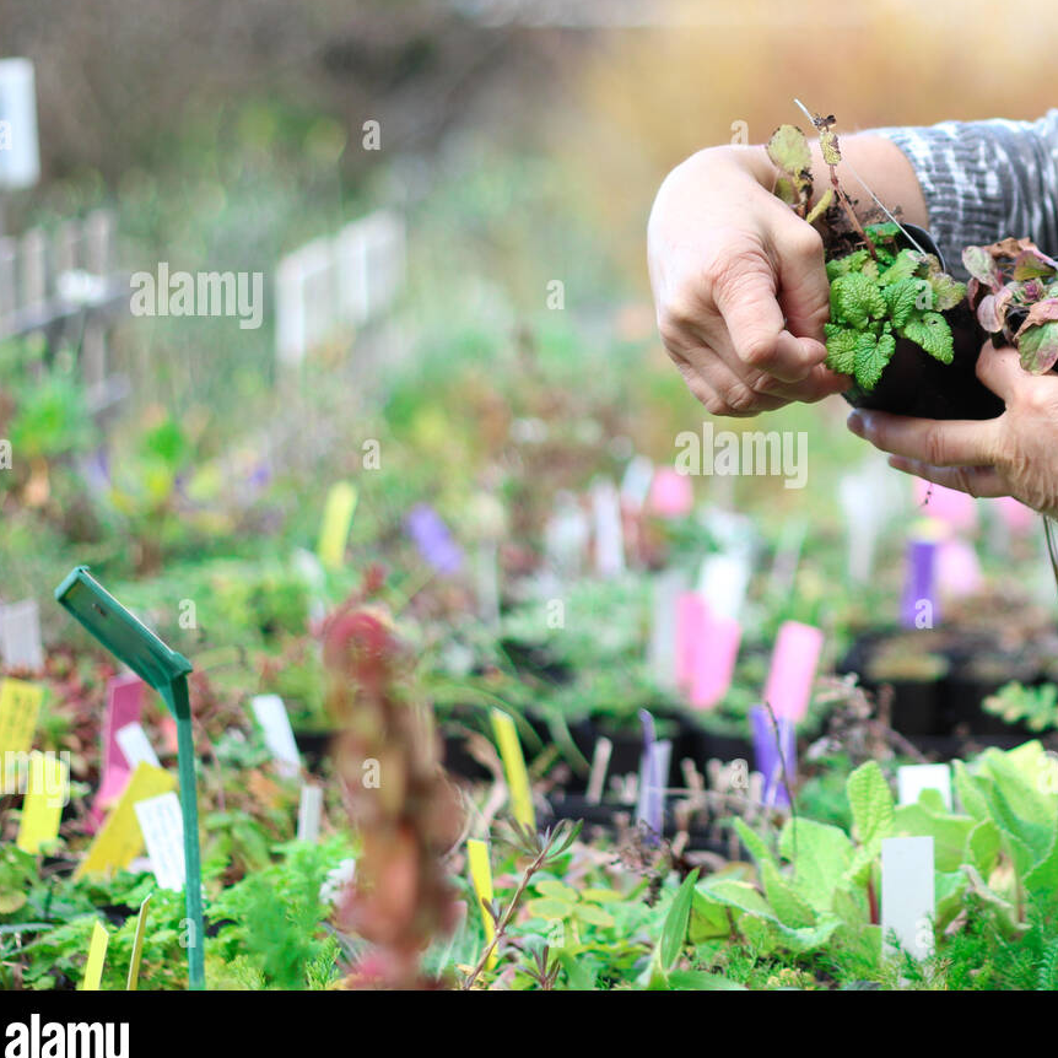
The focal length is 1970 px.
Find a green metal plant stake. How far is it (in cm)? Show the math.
Position in the image: (176, 695)
Endpoints: (86, 567), (200, 988)
Span in the image = √((200 - 86)² + (988 - 567)²) = 436 px
True span ≈ 20.5 cm
Distance = focal length · true span / span in the image = 1970 · 20.5 / 436 = 92.6 cm
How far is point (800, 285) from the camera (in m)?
1.020
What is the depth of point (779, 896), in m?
1.077
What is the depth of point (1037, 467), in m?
0.964
